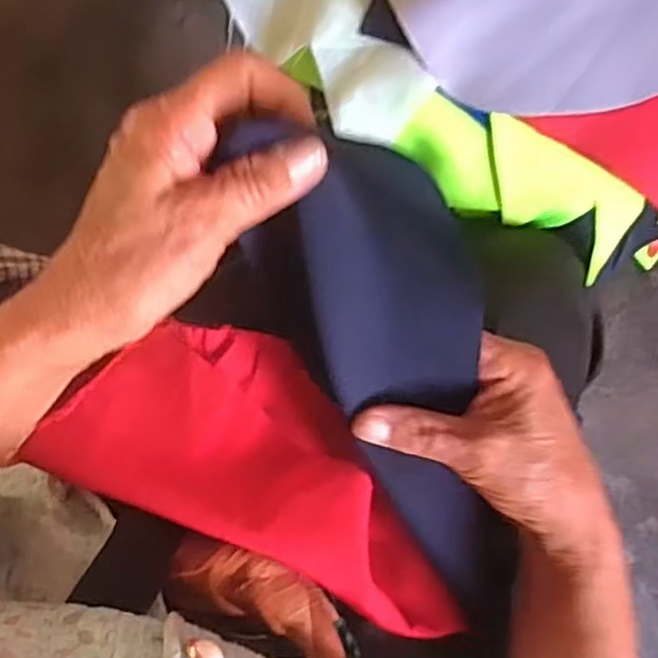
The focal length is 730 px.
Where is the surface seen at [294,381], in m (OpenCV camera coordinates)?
(-0.022, 0.031, 0.402)

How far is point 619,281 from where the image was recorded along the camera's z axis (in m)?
0.96

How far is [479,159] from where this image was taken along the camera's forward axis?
453 mm

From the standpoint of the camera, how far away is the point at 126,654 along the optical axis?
0.776 feet

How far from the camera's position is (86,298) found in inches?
10.01

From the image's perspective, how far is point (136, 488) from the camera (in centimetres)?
34.1

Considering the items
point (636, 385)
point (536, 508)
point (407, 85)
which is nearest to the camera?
point (536, 508)

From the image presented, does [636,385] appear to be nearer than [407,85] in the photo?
No

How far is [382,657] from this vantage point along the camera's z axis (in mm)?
365

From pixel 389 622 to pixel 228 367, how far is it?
153 millimetres

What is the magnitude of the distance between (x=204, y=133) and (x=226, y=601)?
207 mm

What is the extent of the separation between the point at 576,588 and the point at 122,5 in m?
0.79

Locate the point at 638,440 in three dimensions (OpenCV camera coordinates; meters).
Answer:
(0.353, 0.140, 0.940)

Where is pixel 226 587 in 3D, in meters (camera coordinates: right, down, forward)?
(-0.049, 0.123, 0.332)

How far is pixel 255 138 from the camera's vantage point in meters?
0.27

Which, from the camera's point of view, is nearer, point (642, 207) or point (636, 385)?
point (642, 207)

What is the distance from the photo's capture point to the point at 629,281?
952 mm

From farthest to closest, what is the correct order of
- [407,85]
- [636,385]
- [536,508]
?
1. [636,385]
2. [407,85]
3. [536,508]

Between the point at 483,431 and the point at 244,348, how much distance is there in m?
0.13

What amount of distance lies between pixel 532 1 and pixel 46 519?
359 mm

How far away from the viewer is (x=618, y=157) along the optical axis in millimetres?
448
